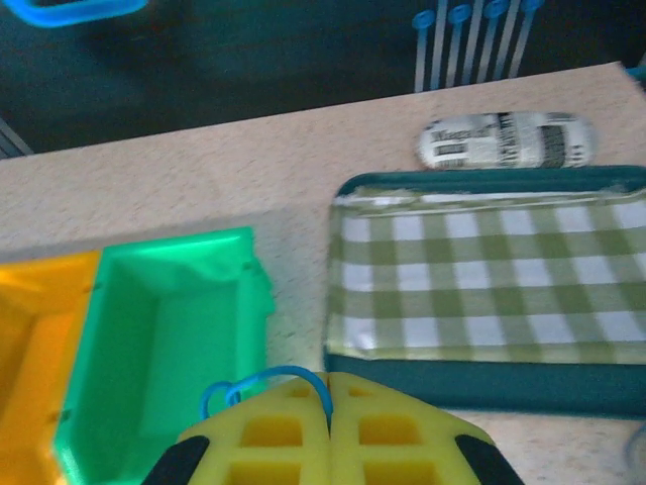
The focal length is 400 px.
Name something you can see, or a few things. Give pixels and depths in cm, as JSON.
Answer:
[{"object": "checked tray", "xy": [485, 293], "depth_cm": 31.7}, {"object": "green bin", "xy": [172, 333], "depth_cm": 34.0}]

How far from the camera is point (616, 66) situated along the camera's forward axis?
45.2cm

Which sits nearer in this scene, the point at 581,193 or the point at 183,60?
the point at 581,193

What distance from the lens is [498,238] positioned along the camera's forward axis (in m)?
0.34

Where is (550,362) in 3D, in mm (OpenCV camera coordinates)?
(162, 83, 281)

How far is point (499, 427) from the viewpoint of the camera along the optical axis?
27.3 centimetres

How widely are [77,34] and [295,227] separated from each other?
29.3 cm

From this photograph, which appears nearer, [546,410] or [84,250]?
[546,410]

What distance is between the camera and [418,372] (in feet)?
0.97

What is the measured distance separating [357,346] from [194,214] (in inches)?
8.91

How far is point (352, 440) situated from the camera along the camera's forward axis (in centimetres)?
6.3

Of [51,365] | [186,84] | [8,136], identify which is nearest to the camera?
[51,365]

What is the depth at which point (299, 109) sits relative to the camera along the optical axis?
1.581ft

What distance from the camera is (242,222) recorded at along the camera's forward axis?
0.40 meters

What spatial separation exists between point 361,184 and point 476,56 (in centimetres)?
20.7

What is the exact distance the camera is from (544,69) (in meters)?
0.46

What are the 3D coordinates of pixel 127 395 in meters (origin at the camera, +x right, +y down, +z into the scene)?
(-0.147, 0.111, 0.292)

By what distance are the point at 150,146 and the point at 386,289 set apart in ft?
1.14
